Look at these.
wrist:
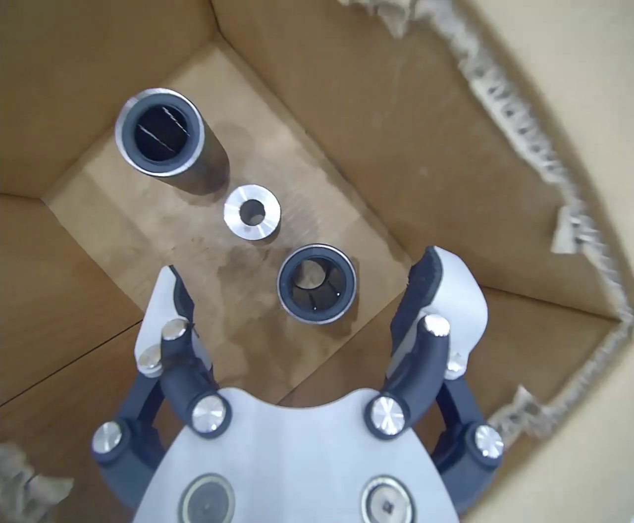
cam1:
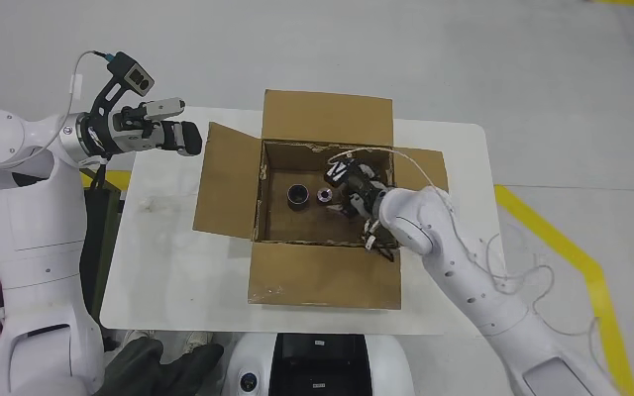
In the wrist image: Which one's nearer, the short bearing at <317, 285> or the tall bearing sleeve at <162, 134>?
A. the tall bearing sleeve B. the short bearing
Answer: A
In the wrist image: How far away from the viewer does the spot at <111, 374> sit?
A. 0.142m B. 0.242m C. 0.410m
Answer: A
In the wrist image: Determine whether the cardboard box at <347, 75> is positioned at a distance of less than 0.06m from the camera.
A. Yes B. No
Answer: B
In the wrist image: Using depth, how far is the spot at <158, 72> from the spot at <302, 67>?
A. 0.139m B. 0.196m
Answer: A
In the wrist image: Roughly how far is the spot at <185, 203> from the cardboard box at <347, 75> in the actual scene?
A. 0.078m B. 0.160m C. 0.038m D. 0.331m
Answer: B
